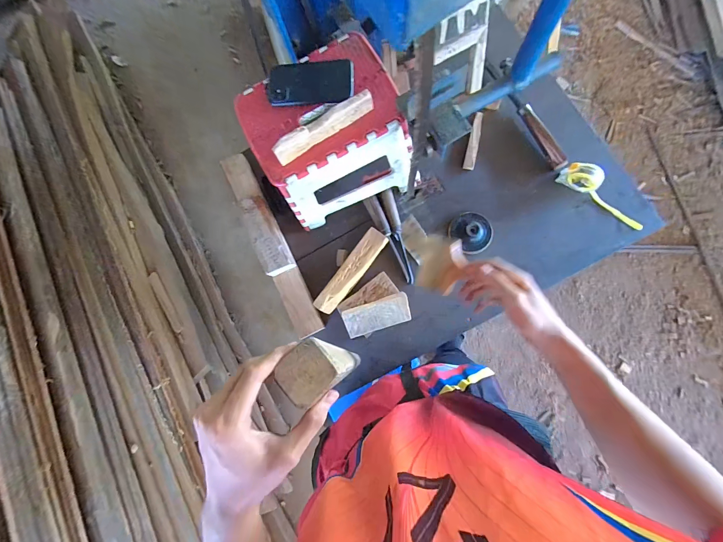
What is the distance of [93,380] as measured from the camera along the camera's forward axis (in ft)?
3.435

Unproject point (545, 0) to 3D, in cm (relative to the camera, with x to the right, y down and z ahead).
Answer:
(21.5, -31.7, 35.8)

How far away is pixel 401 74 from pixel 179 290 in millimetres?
1171

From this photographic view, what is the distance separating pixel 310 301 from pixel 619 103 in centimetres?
173.6

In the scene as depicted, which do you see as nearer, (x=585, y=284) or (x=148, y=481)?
(x=148, y=481)

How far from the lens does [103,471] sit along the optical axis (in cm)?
97.8

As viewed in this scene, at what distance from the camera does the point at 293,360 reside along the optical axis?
0.267 m

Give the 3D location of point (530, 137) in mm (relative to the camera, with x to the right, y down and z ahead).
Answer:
(378, -299, 683)

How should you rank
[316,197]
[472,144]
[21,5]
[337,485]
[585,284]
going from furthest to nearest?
[21,5]
[585,284]
[472,144]
[316,197]
[337,485]

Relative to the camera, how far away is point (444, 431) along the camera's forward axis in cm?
33.2

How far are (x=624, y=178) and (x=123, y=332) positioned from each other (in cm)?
158.0

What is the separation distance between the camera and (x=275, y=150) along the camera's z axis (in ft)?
1.623

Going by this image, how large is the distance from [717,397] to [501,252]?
1297 millimetres

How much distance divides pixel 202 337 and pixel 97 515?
1.986 feet

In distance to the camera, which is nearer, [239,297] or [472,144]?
[472,144]

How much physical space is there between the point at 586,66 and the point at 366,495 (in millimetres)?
2006

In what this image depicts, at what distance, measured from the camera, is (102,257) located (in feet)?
3.928

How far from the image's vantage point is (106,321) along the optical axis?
3.682 feet

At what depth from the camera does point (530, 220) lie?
26.91 inches

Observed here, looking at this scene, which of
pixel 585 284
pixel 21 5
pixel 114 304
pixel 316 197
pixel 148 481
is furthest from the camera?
pixel 21 5

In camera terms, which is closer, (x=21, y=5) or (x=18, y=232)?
(x=18, y=232)

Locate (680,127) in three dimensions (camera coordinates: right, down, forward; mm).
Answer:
(1412, -636, 1352)

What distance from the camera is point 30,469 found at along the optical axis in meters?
0.879
